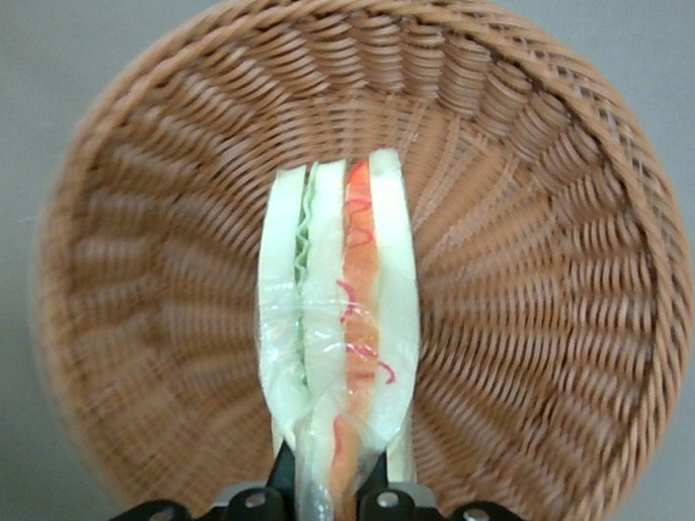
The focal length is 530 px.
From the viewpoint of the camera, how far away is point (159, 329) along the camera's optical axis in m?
0.285

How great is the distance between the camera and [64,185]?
0.239 metres

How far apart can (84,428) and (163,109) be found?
6.07 inches

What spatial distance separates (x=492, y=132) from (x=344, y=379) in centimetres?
15.1

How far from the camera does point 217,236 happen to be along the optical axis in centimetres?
27.7

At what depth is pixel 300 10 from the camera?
0.213 metres

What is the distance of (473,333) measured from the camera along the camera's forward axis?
0.267 metres

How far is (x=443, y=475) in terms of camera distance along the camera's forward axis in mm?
278

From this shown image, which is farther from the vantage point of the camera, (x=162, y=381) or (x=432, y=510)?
(x=162, y=381)

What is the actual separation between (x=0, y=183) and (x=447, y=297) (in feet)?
0.823

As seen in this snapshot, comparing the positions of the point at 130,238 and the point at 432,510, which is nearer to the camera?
the point at 432,510

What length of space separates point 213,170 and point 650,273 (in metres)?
0.209

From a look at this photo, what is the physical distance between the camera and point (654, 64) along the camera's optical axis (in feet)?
0.830

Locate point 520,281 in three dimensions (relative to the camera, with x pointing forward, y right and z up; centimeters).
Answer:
(25.9, 8.7, -1.1)

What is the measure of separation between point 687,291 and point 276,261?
16.7 centimetres

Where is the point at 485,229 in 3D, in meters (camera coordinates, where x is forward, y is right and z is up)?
(0.258, 0.068, 0.015)

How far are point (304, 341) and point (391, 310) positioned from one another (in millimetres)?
30

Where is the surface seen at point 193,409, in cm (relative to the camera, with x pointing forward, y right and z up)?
(28.8, -8.4, -8.1)

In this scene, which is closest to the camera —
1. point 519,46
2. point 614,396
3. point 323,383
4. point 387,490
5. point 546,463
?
point 387,490

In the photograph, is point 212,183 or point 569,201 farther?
point 212,183

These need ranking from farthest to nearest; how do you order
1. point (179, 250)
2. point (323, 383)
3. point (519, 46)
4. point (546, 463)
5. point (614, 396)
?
point (179, 250) → point (546, 463) → point (614, 396) → point (519, 46) → point (323, 383)

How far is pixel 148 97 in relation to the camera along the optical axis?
230mm

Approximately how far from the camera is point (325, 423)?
0.145 m
